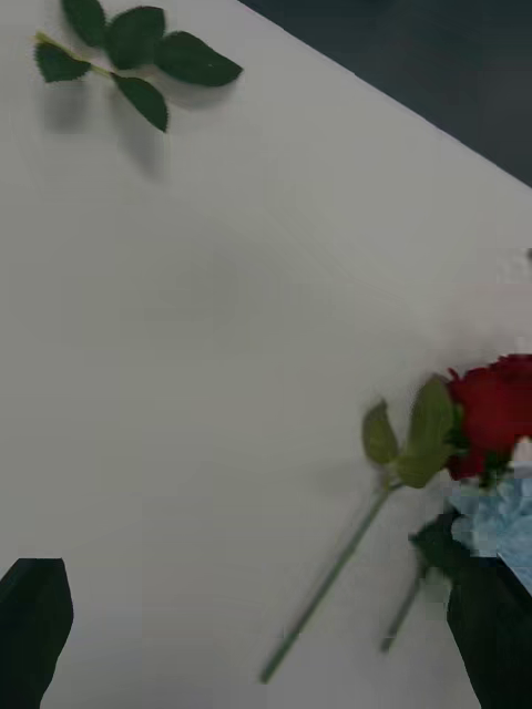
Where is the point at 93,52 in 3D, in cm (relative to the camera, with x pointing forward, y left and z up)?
(27.5, 10.9, 19.4)

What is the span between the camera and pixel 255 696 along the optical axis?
303 millimetres

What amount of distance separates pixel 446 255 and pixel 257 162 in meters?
0.222

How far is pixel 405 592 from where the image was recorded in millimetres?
381

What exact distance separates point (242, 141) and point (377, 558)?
35.8 centimetres

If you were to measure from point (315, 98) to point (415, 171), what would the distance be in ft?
0.411

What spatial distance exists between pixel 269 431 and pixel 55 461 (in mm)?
145

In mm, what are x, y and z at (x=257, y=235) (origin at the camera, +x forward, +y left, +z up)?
(330, 4, 91)

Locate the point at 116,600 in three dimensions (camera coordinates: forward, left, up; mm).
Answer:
(263, 89, -150)

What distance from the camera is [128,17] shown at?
284mm

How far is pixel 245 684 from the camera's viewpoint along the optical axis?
300 millimetres

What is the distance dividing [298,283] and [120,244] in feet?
0.454

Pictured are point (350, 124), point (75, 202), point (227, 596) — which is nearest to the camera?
point (75, 202)

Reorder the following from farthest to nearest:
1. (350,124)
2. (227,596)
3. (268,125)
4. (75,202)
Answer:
(350,124), (268,125), (227,596), (75,202)

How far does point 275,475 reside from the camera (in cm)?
32.4

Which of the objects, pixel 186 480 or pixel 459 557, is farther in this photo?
pixel 459 557

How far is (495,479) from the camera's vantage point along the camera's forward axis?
0.415 meters

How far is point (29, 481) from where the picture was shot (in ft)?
0.802

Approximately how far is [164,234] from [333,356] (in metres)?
0.163

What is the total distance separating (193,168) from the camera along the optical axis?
1.010ft

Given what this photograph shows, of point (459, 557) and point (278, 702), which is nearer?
point (278, 702)

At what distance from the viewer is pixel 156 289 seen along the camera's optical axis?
0.947 feet
